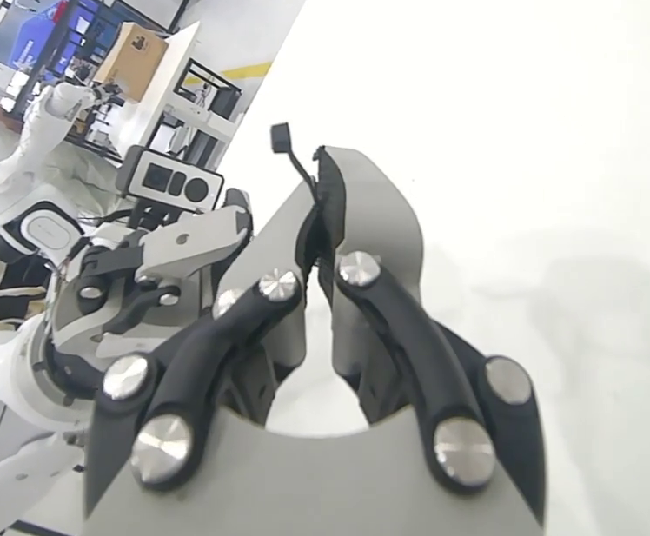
Determine whether the point at x=134, y=53 is positioned farther from the camera than the point at x=562, y=186. Answer yes or no.
Yes.
how far apart the point at x=564, y=86 and the point at x=228, y=344
No need to be exact.
10 inches.
Next: the point at x=564, y=86 or the point at x=304, y=35, which is closer to the camera?
The point at x=564, y=86.
what is distance of the point at x=585, y=272 to the camera
No need to be exact.
8 inches.
